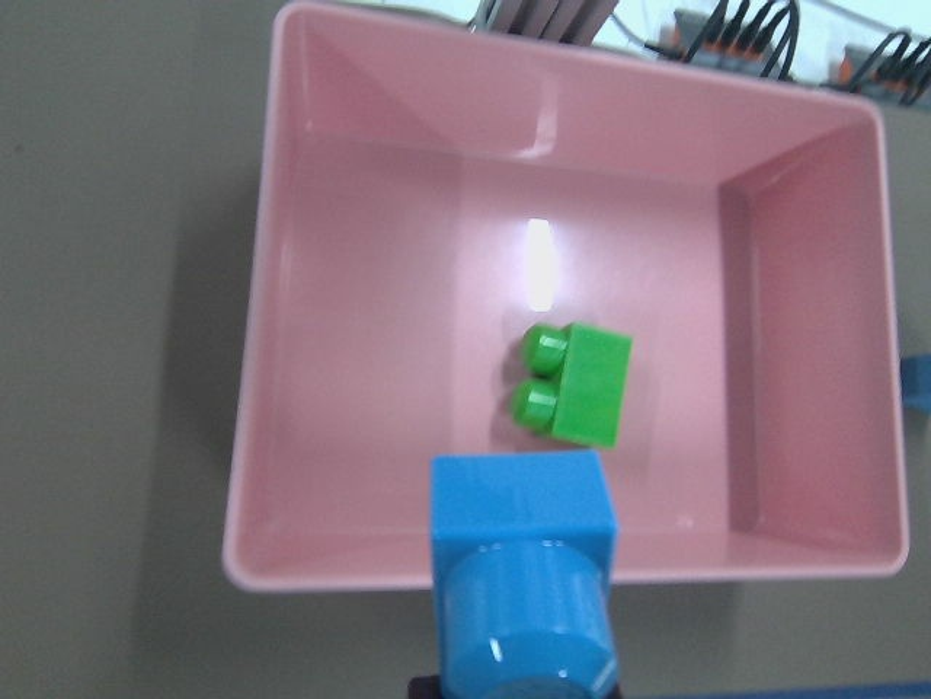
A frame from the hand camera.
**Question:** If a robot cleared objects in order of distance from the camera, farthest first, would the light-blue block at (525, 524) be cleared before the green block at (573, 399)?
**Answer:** no

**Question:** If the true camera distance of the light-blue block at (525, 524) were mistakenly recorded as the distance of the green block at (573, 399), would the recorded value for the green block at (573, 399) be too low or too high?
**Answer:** too low

